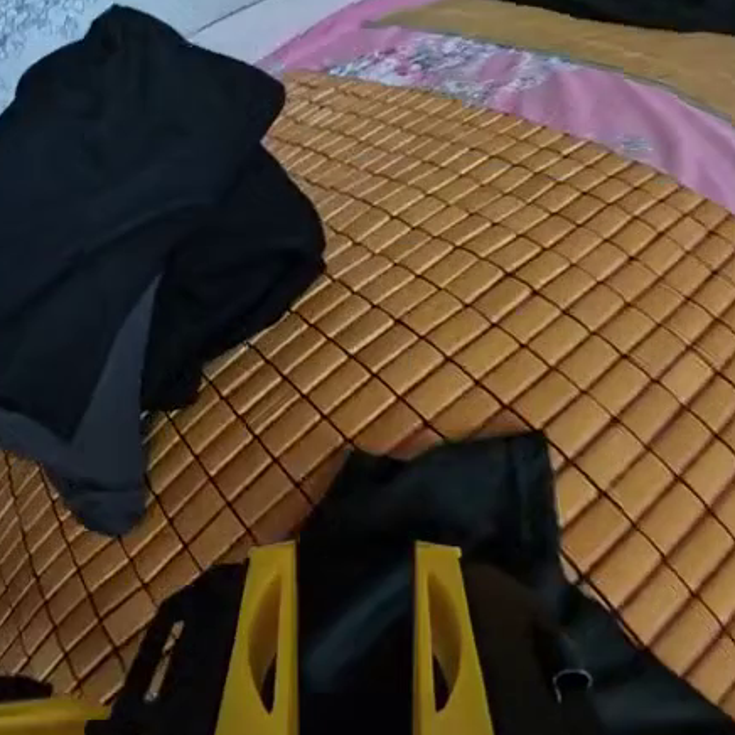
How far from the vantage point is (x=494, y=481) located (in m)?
0.225

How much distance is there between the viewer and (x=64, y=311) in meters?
0.256

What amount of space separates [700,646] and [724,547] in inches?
2.06

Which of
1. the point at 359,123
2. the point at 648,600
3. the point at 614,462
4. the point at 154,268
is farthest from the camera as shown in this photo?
the point at 359,123

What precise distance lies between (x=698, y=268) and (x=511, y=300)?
142 millimetres

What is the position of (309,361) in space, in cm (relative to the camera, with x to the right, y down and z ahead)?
(-3.7, -0.4, 30.7)

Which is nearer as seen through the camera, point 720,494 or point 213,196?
point 720,494

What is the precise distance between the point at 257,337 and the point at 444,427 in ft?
0.495

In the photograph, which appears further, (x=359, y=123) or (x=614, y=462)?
(x=359, y=123)

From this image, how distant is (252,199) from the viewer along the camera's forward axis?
31.1 centimetres

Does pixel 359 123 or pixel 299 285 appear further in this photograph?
pixel 359 123

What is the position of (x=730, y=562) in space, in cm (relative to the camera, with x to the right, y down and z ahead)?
(18.3, 7.9, 18.1)

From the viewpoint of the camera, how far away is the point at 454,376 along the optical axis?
27.6 centimetres

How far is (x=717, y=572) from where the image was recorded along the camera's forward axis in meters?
0.180

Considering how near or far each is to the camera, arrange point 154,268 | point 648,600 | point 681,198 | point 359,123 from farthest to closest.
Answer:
point 359,123 → point 681,198 → point 154,268 → point 648,600

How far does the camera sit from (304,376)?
30.1 centimetres

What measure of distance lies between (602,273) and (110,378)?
316 millimetres

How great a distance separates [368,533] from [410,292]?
0.168 metres

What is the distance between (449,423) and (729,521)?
0.159m

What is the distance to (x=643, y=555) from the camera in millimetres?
193

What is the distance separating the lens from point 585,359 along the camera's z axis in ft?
0.871

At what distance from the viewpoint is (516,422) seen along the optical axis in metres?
0.249

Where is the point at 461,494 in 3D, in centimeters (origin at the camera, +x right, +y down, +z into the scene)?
(4.7, 6.0, 22.4)
